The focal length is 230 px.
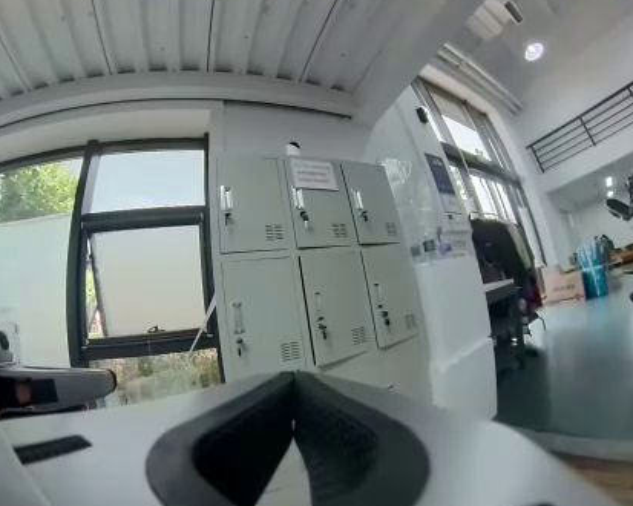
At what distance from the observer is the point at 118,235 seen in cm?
127.7

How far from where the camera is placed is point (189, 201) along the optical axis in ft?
4.951

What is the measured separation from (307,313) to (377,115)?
1.891m

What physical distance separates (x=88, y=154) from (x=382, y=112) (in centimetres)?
244.8

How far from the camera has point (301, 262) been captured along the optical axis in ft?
2.924

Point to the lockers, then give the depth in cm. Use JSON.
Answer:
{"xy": [304, 267], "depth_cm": 88.7}

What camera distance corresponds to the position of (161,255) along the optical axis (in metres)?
1.374

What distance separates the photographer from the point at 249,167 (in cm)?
91.5

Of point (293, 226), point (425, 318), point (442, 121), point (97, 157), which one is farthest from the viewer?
point (442, 121)

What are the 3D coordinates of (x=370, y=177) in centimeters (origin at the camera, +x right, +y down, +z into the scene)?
(28.1, -39.3, 116.7)

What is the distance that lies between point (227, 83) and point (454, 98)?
15.629ft

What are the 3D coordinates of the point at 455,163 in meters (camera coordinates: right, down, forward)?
(2.036, -1.296, 3.027)

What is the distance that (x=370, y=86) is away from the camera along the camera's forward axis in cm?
168.7

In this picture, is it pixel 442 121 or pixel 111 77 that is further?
pixel 442 121

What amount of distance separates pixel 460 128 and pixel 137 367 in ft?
17.507

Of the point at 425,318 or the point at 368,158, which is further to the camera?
the point at 368,158

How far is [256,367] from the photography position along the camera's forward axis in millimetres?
722

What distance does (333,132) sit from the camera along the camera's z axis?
1808 millimetres
